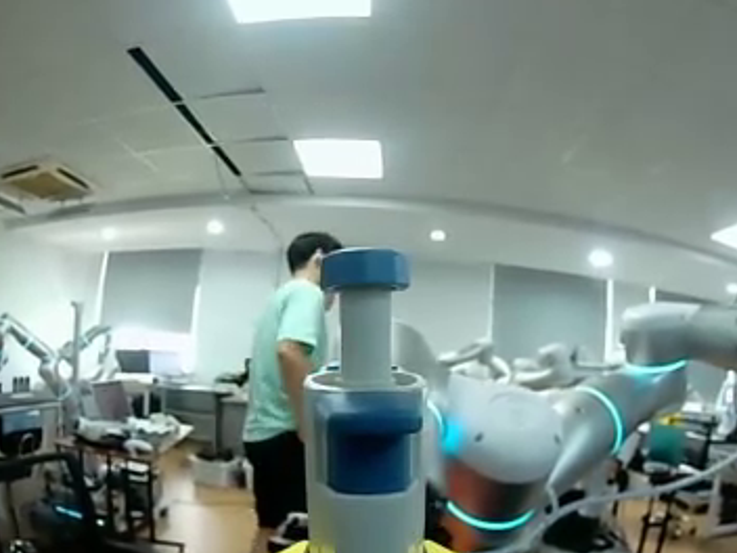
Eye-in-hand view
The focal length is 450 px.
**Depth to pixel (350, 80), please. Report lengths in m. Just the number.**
2.264

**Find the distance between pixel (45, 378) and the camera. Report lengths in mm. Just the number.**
2091

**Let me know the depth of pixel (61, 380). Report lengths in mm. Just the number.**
2195

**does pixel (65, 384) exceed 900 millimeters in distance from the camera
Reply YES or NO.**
YES

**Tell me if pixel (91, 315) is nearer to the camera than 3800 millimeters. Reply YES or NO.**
NO

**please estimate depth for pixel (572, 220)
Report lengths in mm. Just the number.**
3854

